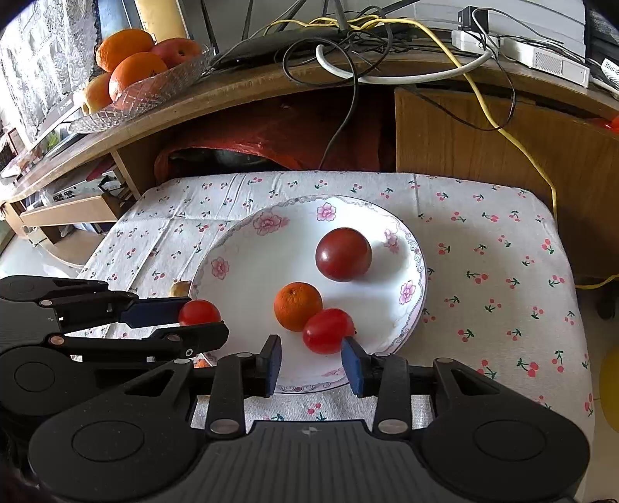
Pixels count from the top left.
Operator: Would cropping away the right half of this picture keep the brownish fruit seen at (180,288) in view?
Options: no | yes
Robot: yes
Operator: Suppose the dark red tomato seen at (343,254) slid a tiny bit left within the picture. Would its on-screen distance from the brownish fruit seen at (180,288) grow?
Options: no | yes
Robot: no
